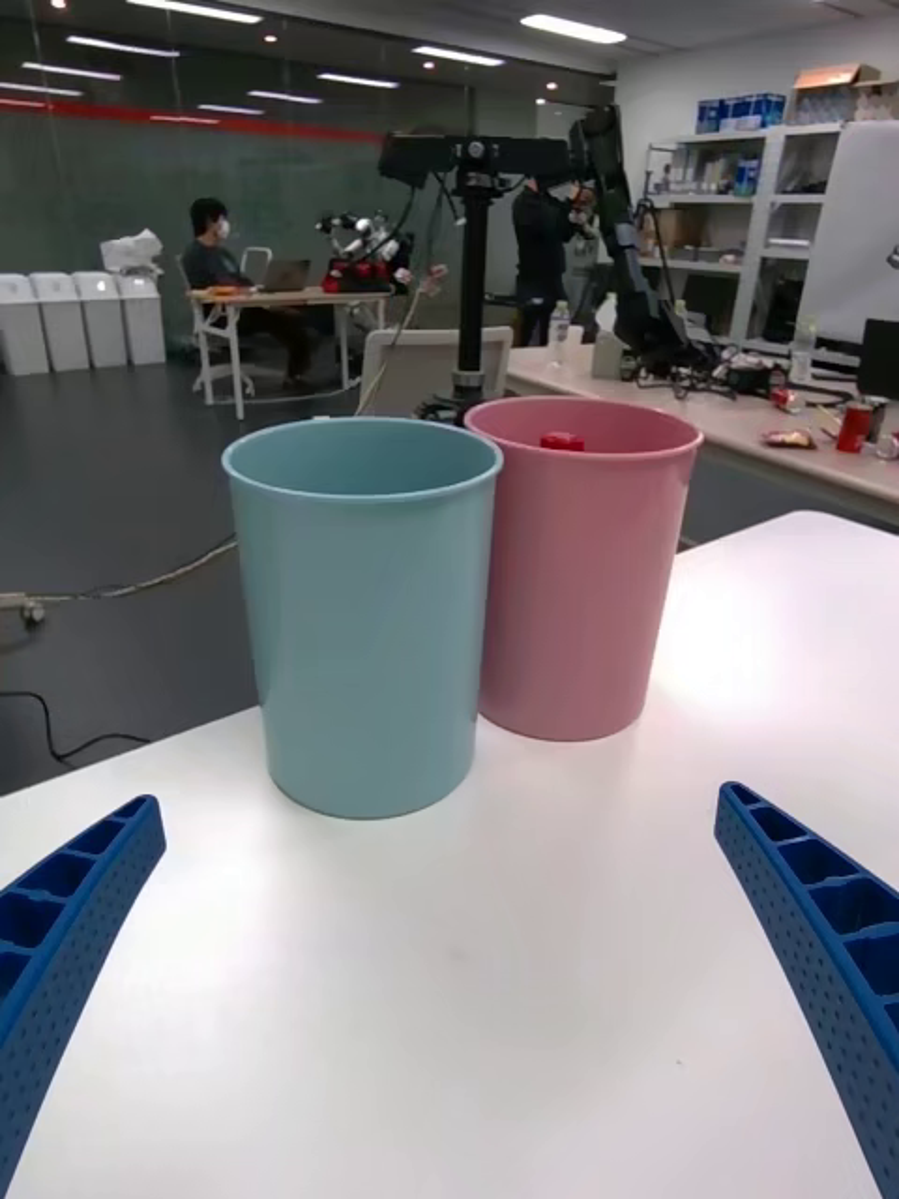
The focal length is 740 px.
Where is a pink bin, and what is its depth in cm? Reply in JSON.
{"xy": [574, 561], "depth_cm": 47.8}
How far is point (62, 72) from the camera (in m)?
5.454
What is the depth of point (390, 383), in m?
1.958
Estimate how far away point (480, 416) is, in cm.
54.2
